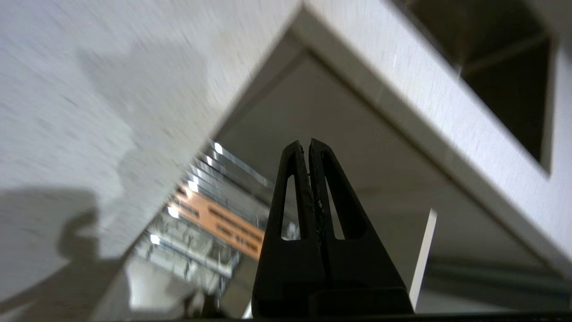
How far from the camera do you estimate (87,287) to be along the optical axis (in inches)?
7.46

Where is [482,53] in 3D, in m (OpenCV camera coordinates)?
(0.532, -0.304, 0.767)

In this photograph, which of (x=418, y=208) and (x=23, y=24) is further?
(x=418, y=208)

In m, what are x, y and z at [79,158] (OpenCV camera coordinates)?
(-0.138, -0.005, 0.194)

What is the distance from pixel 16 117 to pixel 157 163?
0.09m

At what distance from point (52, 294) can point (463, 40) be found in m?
0.93

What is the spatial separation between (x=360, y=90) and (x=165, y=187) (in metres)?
0.28

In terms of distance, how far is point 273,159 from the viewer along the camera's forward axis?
700 mm

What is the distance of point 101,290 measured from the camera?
193mm

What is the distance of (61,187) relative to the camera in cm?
18.9

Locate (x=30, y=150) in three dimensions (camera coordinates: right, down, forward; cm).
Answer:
(-16.3, -1.0, 18.5)

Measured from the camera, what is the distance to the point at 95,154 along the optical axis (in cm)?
19.6

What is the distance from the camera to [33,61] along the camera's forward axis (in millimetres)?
187

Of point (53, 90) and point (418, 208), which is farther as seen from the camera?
point (418, 208)

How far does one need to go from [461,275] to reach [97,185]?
893mm

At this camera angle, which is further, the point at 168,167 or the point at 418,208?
the point at 418,208

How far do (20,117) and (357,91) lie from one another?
1.123 feet

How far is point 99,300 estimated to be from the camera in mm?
192

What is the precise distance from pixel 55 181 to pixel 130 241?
0.201 ft

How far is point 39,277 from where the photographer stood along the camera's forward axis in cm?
17.7

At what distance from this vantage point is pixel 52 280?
0.592ft
